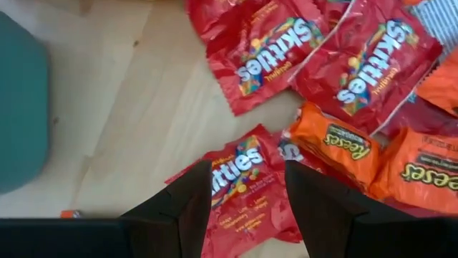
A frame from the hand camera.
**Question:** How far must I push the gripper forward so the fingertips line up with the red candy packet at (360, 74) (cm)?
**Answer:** 5.2 cm

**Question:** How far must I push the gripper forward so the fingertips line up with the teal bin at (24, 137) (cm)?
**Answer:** 4.0 cm

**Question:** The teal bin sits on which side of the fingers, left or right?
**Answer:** left

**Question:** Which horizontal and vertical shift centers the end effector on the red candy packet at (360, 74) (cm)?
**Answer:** 7.1 cm to the right; 3.9 cm up

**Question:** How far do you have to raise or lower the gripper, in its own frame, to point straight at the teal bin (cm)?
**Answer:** 0.2 cm up

